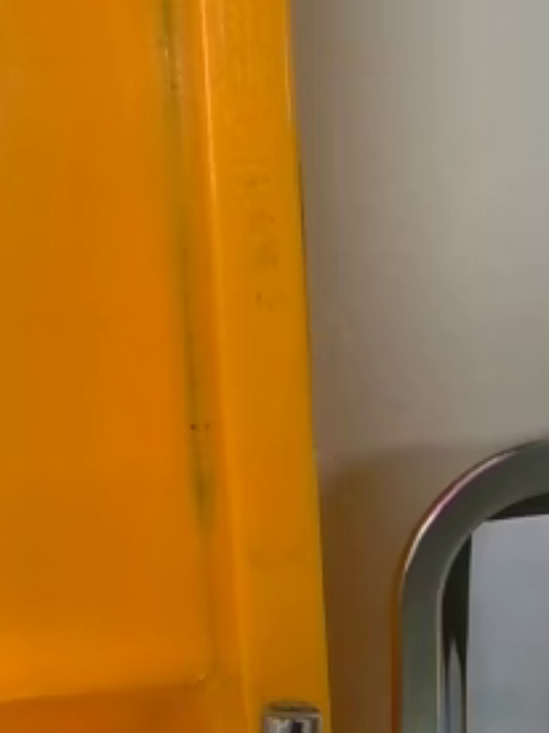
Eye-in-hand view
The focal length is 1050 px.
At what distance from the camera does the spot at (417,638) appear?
About 23.9 centimetres
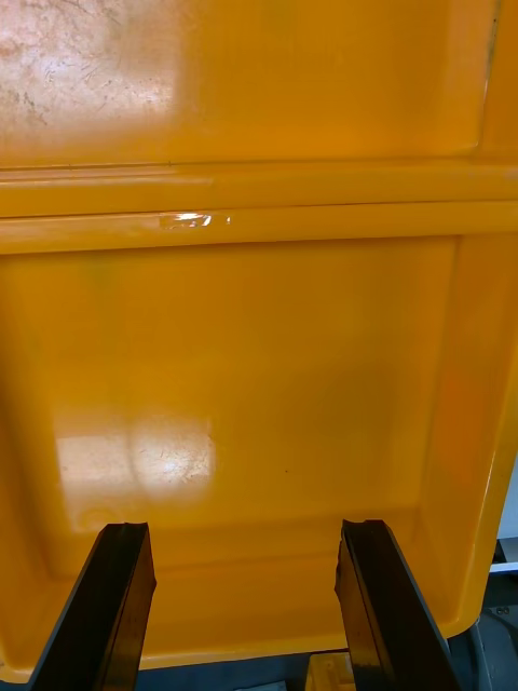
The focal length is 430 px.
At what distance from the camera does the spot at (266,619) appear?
About 30.9 centimetres
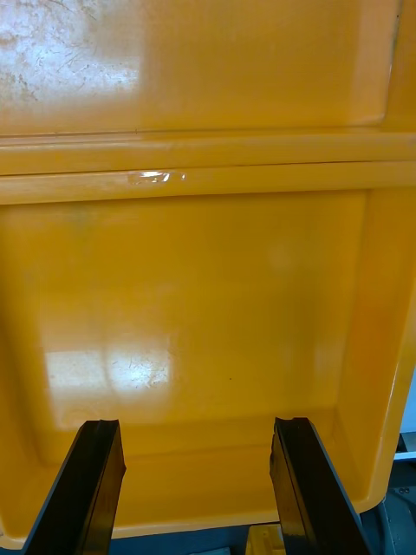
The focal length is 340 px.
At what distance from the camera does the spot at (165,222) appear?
About 26.0 centimetres
